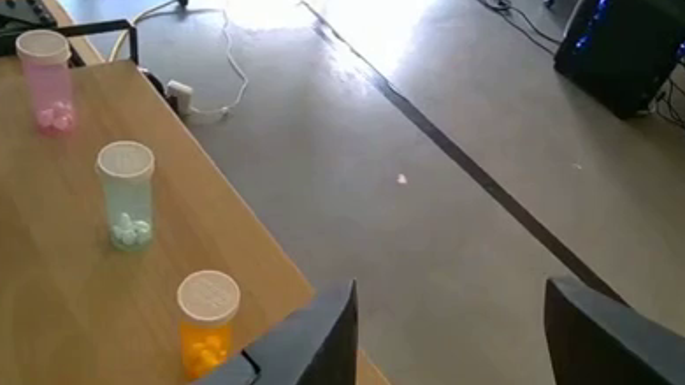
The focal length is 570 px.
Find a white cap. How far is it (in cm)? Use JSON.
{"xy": [209, 289], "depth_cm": 25.2}
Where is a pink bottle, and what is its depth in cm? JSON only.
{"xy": [41, 44], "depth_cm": 32.9}
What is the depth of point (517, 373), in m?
1.537
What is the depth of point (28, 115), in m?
0.364
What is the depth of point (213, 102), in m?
1.931
